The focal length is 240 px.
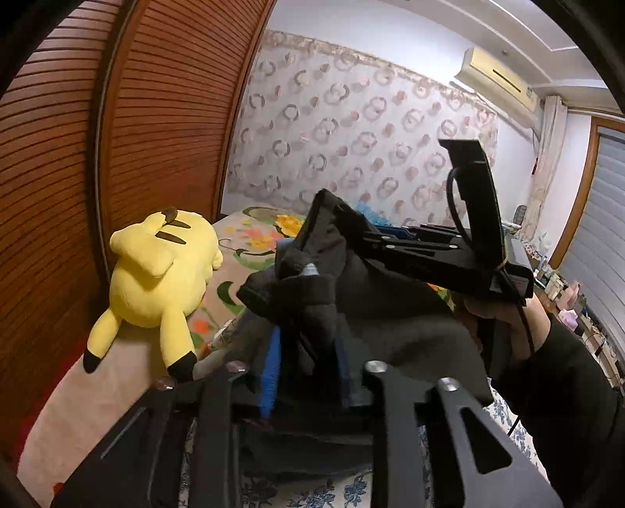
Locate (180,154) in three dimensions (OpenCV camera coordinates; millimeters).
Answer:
(-430, -373, 685)

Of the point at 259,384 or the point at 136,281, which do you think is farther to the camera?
the point at 136,281

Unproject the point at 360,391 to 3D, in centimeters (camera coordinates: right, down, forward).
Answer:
(1.8, 4.2, 7.0)

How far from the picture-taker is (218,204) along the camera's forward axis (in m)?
1.15

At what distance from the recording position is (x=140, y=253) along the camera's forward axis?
0.38 m

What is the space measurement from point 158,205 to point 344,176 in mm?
1520

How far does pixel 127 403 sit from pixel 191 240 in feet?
1.34

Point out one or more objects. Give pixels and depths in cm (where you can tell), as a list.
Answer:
- bed [94, 406]
- slatted wardrobe [129, 129]: 41.2 cm
- pants [391, 317]

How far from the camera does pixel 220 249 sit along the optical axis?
82.2 centimetres

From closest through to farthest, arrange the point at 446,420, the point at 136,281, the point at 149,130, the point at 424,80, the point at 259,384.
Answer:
the point at 446,420 < the point at 259,384 < the point at 136,281 < the point at 149,130 < the point at 424,80

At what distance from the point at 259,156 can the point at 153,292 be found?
175.3 centimetres

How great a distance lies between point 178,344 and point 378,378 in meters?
0.39

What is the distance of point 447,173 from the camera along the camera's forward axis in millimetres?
1686

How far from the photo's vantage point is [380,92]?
1.48 m

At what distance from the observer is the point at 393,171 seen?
1.78 m

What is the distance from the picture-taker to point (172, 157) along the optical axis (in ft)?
2.12

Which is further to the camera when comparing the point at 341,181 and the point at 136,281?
the point at 341,181

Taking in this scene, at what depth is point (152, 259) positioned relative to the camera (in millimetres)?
386
